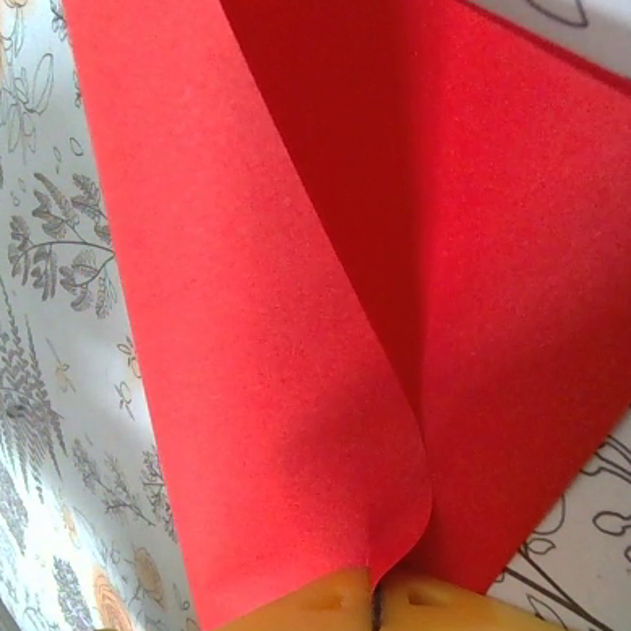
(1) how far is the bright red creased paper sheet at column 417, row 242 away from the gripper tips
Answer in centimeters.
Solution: It's 5.3 centimeters.
